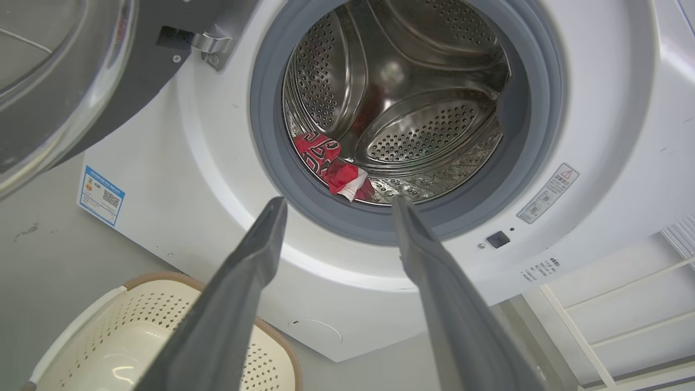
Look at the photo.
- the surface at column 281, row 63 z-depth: 28.8 centimetres
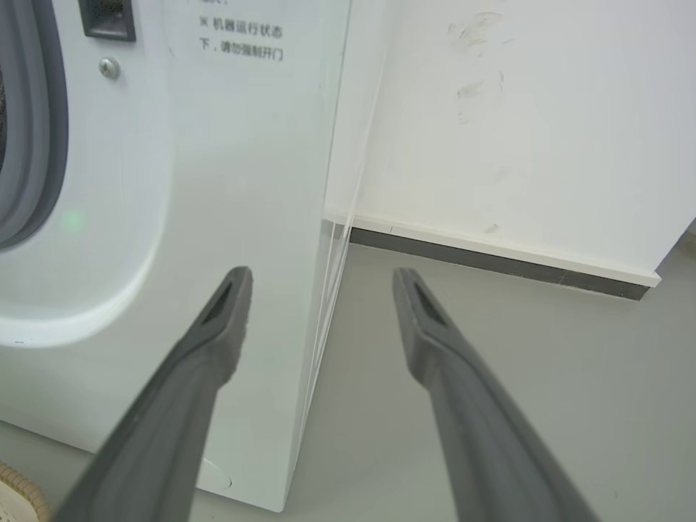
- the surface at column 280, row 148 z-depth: 13.5 centimetres
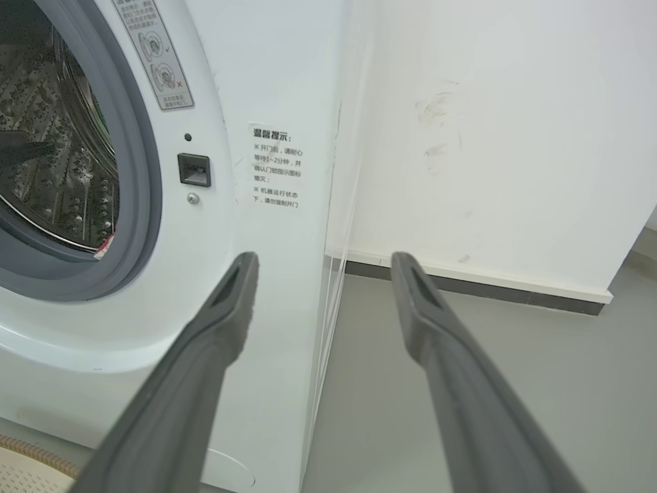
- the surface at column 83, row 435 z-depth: 45.3 centimetres
